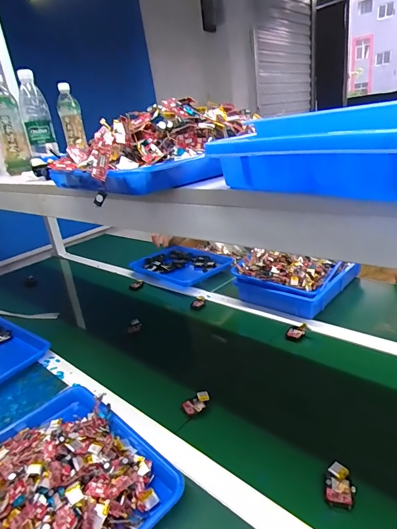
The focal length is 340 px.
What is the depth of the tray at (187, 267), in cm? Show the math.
Edges: (129, 267), (232, 260)
Real size ≈ 37.8 cm
Apparent size = √((232 - 129)² + (267 - 260)²) = 103 px
Depth = focal length · real size / apparent size = 340 · 37.8 / 103 = 124.8 cm
